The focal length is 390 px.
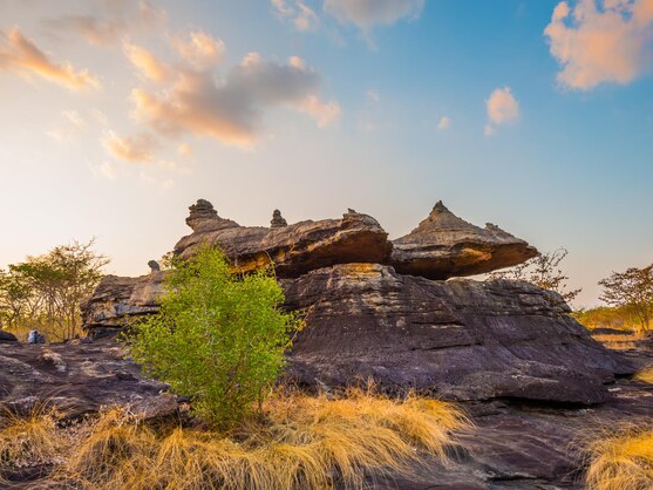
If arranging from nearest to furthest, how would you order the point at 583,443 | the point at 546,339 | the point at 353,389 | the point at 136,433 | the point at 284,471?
the point at 284,471
the point at 136,433
the point at 583,443
the point at 353,389
the point at 546,339

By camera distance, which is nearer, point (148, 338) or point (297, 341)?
point (148, 338)

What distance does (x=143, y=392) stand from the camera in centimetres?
815

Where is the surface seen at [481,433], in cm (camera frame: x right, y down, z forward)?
(299, 365, 764)

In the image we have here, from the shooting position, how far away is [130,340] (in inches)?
250

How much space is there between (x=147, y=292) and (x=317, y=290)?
829 centimetres

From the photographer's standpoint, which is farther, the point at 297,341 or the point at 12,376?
the point at 297,341

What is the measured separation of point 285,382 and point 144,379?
3.45 metres

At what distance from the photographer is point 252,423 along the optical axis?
6371 mm

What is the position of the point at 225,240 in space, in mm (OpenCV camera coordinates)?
(-4516, -169, 17297)

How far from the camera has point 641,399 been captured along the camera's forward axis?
37.4ft

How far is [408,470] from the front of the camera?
17.7 ft

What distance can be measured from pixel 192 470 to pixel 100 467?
1305 mm

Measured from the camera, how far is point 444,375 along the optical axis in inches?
460

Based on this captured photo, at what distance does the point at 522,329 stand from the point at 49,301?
33985mm

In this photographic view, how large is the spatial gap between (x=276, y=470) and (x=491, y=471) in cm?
312

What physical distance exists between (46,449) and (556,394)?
10.7m

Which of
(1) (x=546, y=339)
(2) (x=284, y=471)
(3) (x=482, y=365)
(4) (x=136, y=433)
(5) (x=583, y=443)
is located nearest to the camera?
(2) (x=284, y=471)

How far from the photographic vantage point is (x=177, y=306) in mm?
6742

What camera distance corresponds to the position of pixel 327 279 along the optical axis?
15.0 m

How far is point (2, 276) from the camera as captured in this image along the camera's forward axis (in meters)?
30.0

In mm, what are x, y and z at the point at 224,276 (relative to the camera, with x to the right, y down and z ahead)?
(-1936, 594, 7329)
